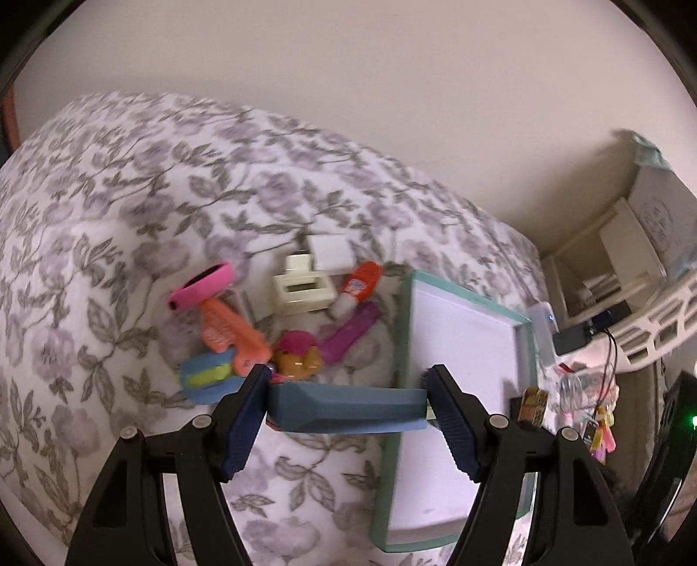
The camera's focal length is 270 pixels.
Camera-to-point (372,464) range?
21.4 centimeters
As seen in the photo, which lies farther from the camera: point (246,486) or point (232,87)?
point (232,87)
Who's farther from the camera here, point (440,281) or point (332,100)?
point (332,100)
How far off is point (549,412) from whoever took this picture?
32.8 centimeters
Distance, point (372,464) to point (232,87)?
60.9 centimeters
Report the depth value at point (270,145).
34.2 centimeters
